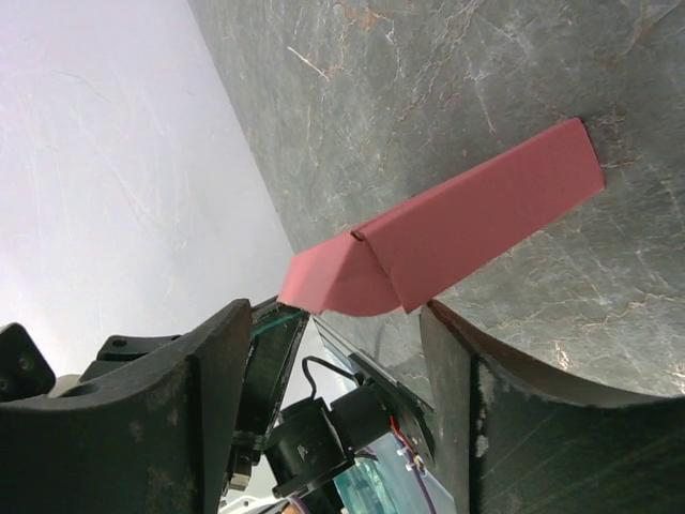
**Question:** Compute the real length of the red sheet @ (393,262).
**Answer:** 10.3 cm.

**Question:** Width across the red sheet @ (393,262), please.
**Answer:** 2.7 cm.

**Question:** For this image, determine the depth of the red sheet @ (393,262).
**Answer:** 11.4 cm.

